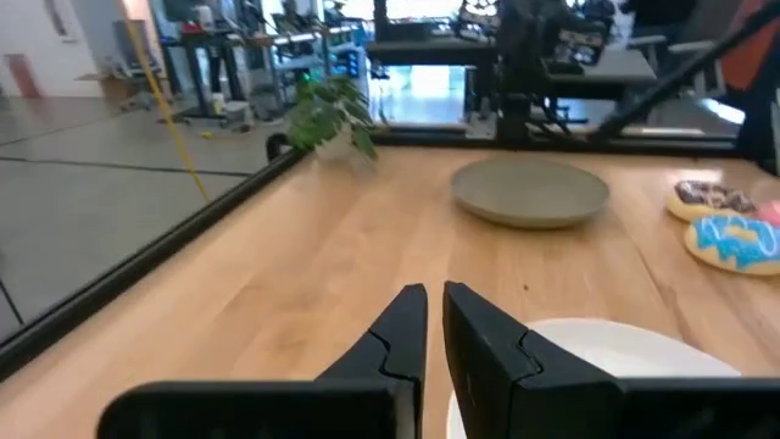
Measured against the tiny blue donut seen at (733, 242) and the white plate seen at (635, 353), the gripper tips sit closer to the white plate.
